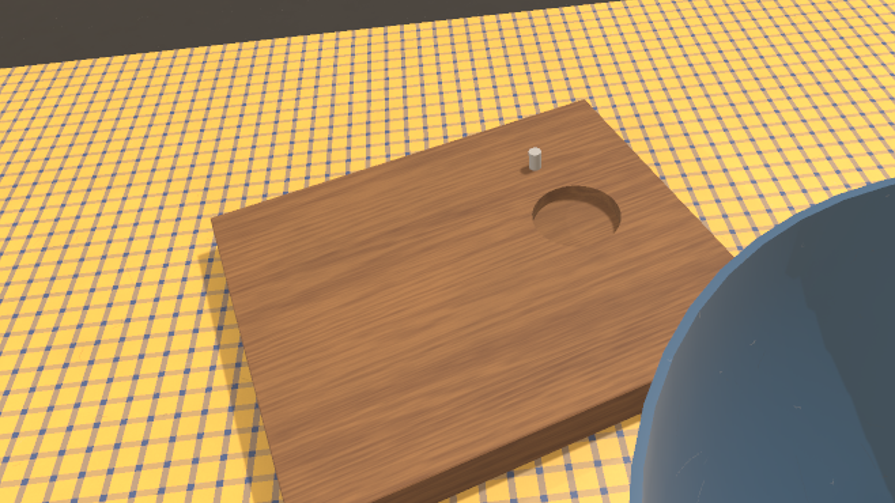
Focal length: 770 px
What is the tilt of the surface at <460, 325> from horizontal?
Around 0°.
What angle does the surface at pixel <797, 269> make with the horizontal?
Around 78°.
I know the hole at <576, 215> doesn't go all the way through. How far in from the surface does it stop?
Around 0.008 m.
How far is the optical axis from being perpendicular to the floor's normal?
Around 46°.
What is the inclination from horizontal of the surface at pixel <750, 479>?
Around 61°.
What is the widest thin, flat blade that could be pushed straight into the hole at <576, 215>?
Around 0.043 m.
